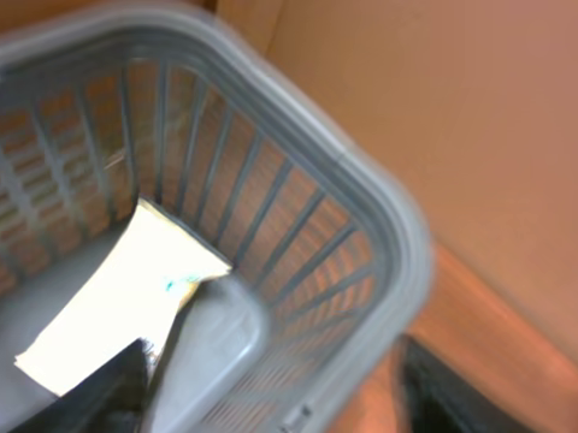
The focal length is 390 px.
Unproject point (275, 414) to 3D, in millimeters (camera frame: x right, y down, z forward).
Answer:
(-8, 110, 216)

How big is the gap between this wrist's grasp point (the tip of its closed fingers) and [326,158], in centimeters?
21.4

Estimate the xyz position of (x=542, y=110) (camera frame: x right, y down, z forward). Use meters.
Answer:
(0.276, -0.116, 0.430)

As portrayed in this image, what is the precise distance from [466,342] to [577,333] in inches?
6.55

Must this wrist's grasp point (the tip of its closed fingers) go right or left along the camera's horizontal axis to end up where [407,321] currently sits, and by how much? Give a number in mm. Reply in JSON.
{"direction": "right", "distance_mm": 76}

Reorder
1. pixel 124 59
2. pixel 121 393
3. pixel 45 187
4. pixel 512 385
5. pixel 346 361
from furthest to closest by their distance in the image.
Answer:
pixel 512 385, pixel 45 187, pixel 124 59, pixel 346 361, pixel 121 393

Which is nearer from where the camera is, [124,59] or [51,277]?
[124,59]

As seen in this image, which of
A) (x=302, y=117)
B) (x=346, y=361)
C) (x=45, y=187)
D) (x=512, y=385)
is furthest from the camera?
(x=512, y=385)

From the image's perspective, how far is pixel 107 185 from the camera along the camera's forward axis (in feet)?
1.35

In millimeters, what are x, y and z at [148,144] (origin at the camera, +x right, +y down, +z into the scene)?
(-148, -76, 407)

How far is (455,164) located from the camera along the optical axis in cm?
53.8

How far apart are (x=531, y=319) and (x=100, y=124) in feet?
2.12

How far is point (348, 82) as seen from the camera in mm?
570

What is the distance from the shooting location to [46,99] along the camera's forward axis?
0.937ft

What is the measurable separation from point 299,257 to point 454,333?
0.32 metres

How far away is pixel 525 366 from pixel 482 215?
22.8 cm

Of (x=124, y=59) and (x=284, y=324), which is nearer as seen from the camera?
(x=124, y=59)

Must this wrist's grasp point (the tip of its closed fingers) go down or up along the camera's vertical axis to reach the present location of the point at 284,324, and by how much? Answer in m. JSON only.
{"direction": "down", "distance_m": 0.087}

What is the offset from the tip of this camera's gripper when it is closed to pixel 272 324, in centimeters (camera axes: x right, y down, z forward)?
(-1.5, 9.1, 35.7)

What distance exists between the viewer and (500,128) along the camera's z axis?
1.545 ft

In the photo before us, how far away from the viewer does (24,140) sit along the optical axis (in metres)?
0.29

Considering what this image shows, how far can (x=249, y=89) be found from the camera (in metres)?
0.30

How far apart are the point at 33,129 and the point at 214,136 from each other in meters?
0.15

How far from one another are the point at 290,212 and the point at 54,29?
22.7cm

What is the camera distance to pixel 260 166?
1.141 ft

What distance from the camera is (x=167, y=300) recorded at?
437 mm
